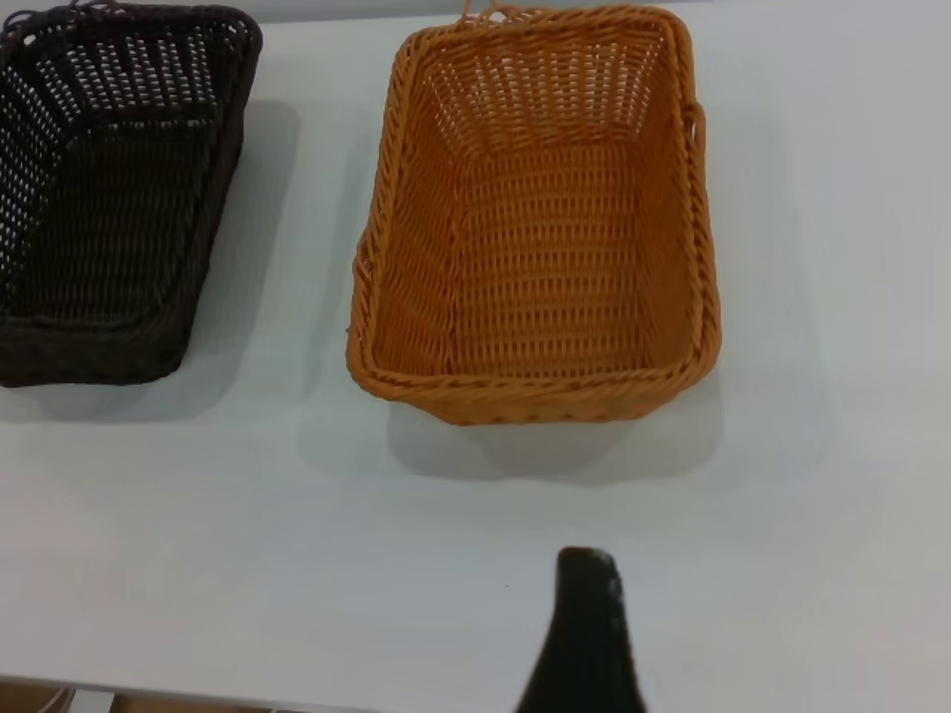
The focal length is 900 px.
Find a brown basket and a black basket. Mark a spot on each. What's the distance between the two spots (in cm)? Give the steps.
Brown basket: pixel (538, 223), depth ≈ 61.7 cm
Black basket: pixel (112, 195), depth ≈ 68.3 cm
Offset in the image plane ≈ 31.6 cm
Depth offset = 68.3 - 61.7 = 6.6 cm
Distance = √(offset in the image plane² + depth offset²) = √(31.6² + 6.6²) = 32.3 cm
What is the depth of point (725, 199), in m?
0.613
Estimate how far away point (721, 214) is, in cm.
60.6
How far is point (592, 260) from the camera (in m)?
0.593
